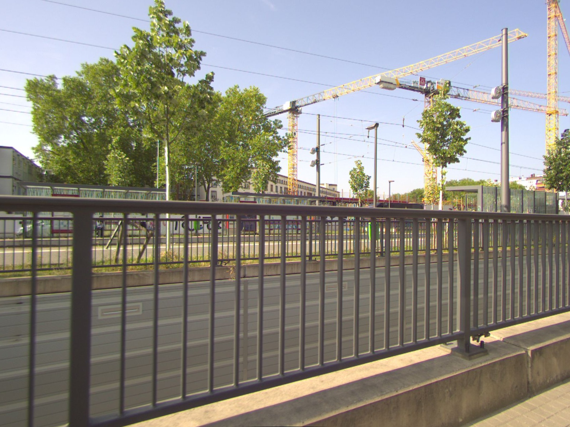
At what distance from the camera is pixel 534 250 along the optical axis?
10.4ft

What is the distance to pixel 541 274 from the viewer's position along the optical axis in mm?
3161

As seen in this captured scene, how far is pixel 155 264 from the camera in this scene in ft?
23.6

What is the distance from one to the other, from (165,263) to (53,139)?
144ft

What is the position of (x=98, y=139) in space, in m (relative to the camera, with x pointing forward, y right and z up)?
(43.86, -23.17, 8.83)

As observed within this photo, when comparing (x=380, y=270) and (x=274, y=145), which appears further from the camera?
(x=274, y=145)

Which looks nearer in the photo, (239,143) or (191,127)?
(191,127)

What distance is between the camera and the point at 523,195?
19106 mm

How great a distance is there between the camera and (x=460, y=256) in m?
2.57

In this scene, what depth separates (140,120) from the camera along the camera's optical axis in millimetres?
7953

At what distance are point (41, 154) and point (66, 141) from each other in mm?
5331

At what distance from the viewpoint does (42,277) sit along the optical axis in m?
5.85

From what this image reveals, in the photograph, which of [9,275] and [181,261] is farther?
[181,261]

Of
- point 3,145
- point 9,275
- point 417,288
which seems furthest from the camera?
point 3,145

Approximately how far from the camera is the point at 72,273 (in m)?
6.21

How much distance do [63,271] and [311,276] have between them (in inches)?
204

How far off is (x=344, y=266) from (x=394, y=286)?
196 centimetres

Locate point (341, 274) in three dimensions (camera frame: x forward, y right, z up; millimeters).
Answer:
(9115, 1484, -1527)

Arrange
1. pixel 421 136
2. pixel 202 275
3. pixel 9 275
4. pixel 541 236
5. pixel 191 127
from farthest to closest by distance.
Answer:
1. pixel 421 136
2. pixel 191 127
3. pixel 202 275
4. pixel 9 275
5. pixel 541 236

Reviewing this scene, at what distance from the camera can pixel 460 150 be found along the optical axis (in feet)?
41.4

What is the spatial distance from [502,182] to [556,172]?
4.58 metres

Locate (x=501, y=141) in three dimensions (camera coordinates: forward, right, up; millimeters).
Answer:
(15964, 9873, 3150)

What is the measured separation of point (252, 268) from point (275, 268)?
608 mm
